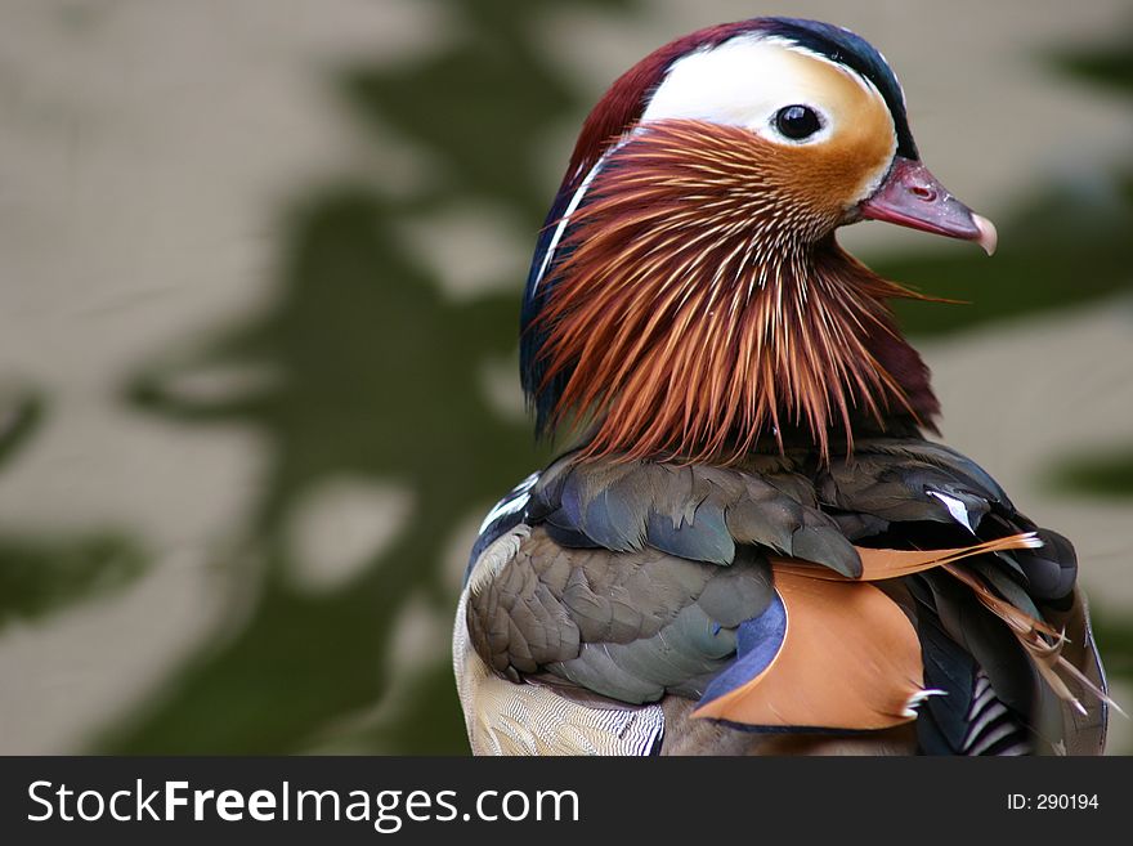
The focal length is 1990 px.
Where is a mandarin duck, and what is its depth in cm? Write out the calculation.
Location: (757, 451)
Edges: (695, 34), (804, 750)
Apparent size = sqrt((804 - 695)^2 + (750 - 34)^2) = 724 px
Actual size ≈ 16.5 cm
Distance from the camera = focal length * actual size / apparent size = 1990 * 16.5 / 724 = 45.4 cm
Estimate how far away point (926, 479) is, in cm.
44.9
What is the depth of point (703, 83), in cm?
45.8
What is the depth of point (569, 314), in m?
0.48
